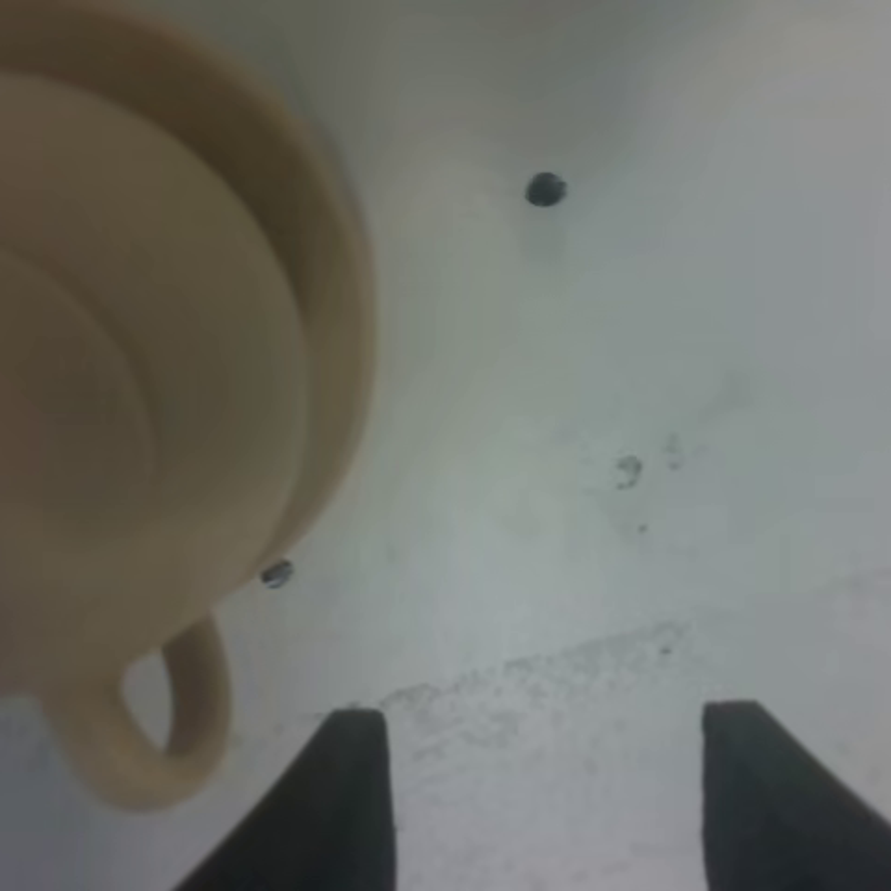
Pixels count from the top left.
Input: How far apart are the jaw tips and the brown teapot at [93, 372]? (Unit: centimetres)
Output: Around 7.1 centimeters, I'd say.
